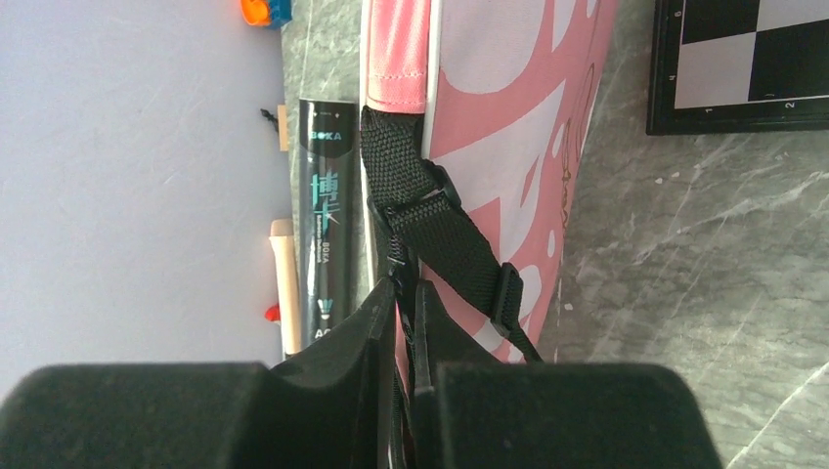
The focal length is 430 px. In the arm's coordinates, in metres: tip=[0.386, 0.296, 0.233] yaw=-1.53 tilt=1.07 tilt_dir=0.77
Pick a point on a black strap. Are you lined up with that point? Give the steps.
Black strap: pixel (421, 215)
Spot straight below the gripper: (663, 227)
Offset right in the picture ≈ 0.024 m (measured parallel to the ground, though from here the point appears left of the landing spot)
Offset up in the picture ≈ 0.028 m
Picture right, in the arm's axes = (cos(yaw), sin(yaw)) = (cos(-1.53), sin(-1.53)) = (0.041, -0.999)
Picture up, in the arm's axes = (-sin(yaw), cos(yaw)) = (0.999, 0.041)
Move = offset right * picture right + offset up * picture up = 0.024 * (0.041, -0.999) + 0.028 * (0.999, 0.041) = (0.029, -0.023) m
New position = tip + move = (0.386, 0.296) + (0.029, -0.023) = (0.415, 0.273) m
Length of the move = sqrt(0.029^2 + (-0.023)^2) = 0.037 m
Lined up (within 0.02 m)? 0.037 >= 0.02, so no
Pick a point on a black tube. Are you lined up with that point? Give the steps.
Black tube: pixel (327, 116)
Spot straight below the gripper: (663, 227)
Offset right in the picture ≈ -0.353 m
Offset up in the picture ≈ 0.097 m
Picture right, in the arm's axes = (cos(yaw), sin(yaw)) = (cos(-1.53), sin(-1.53)) = (0.041, -0.999)
Picture up, in the arm's axes = (-sin(yaw), cos(yaw)) = (0.999, 0.041)
Move = offset right * picture right + offset up * picture up = -0.353 * (0.041, -0.999) + 0.097 * (0.999, 0.041) = (0.082, 0.357) m
New position = tip + move = (0.386, 0.296) + (0.082, 0.357) = (0.468, 0.653) m
Length of the move = sqrt(0.082^2 + 0.357^2) = 0.366 m
Lined up (within 0.02 m)? 0.366 >= 0.02, so no
